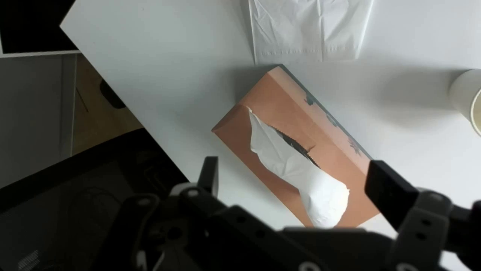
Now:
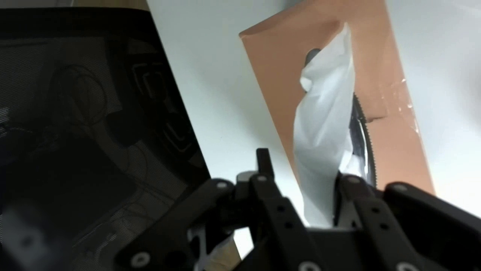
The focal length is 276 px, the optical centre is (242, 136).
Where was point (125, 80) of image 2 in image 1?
[141, 184]
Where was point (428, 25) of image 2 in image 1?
[326, 77]
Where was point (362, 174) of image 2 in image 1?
[321, 185]
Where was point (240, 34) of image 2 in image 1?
[212, 130]
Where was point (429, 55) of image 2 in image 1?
[336, 93]
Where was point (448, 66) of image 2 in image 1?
[351, 95]
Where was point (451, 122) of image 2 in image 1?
[373, 128]
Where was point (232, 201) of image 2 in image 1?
on the gripper
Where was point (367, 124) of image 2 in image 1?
[308, 154]
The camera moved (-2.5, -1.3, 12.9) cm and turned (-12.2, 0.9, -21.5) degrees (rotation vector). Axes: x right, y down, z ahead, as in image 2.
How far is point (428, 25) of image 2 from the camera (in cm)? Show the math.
In image 1: (326, 77)
Lens distortion: small
Corrected for the turn = (326, 77) rotated by (12.2, -0.9, 21.5) degrees = (354, 51)
Shift in x = 354 − 428 = -74 px
Pixels from centre = 354 − 242 = 112 px
Depth = (focal length × move right − pixels from centre × move ahead) ÷ shift = (276 × (-2.5) − 112 × 12.9) ÷ (-74) = (-690 − 1444.8) ÷ (-74) = -2134.8 ÷ (-74) = 28.8 cm
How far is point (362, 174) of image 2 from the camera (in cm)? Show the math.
In image 1: (321, 185)
Lens distortion: small
Corrected for the turn = (321, 185) rotated by (12.2, -0.9, 21.5) degrees = (302, 151)
Shift in x = 302 − 362 = -60 px
Pixels from centre = 302 − 242 = 60 px
Depth = (focal length × move right − pixels from centre × move ahead) ÷ shift = (276 × (-2.5) − 60 × 12.9) ÷ (-60) = (-690 − 774) ÷ (-60) = -1464 ÷ (-60) = 24.4 cm
